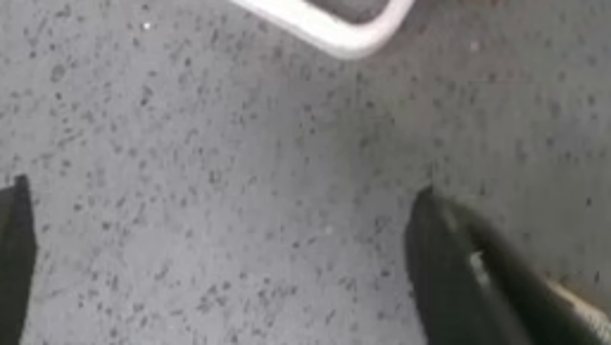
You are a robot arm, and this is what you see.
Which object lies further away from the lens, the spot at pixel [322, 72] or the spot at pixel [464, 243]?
the spot at pixel [322, 72]
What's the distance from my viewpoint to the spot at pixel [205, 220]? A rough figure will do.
around 31 cm
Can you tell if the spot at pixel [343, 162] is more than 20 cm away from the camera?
yes
